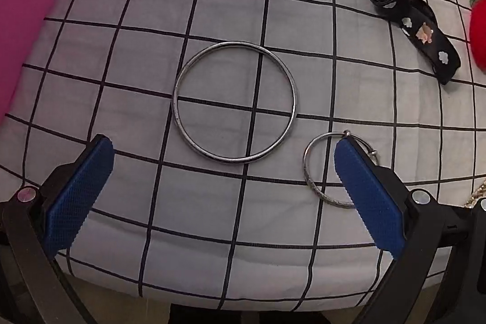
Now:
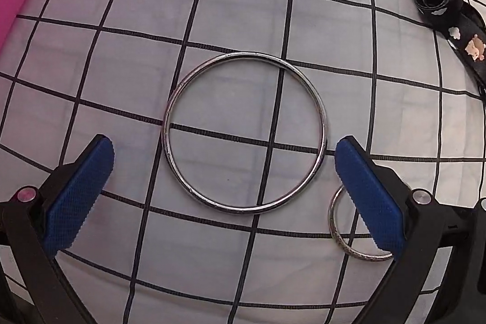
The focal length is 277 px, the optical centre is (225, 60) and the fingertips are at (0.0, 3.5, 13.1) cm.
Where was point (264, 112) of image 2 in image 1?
[248, 86]
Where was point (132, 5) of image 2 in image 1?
[143, 8]
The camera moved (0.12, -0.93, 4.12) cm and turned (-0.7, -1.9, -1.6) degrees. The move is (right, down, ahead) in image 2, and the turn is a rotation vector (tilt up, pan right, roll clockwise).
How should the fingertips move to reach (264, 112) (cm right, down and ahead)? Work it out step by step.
Same point in image 1: (248, 86)
Lens distortion: small
Corrected for the turn = (248, 86) rotated by (0.7, 1.9, 1.6) degrees = (257, 83)
Parallax in y = 83 - 112 = -29 px
Pixels from centre = 83 - 60 = 23 px
Depth = (focal length * move down - pixels from centre * move ahead) / parallax = (277 * (-0.93) - 23 * 4.12) / (-29) = (-257.61 - 94.76) / (-29) = -352.37 / (-29) = 12.2 cm
Right of the camera = (x - centre x) * depth / focal length = (264 - 225) * 12.2 / 277 = 1.7 cm
Down from the camera = (y - centre y) * depth / focal length = (112 - 60) * 12.2 / 277 = 2.3 cm
Offset = (right, down, depth) - fingertips = (1.7, 2.3, 12.2) - (0.0, 3.5, 13.1) = (1.7, -1.2, -0.9) cm
Would the fingertips close on that exact spot? maybe
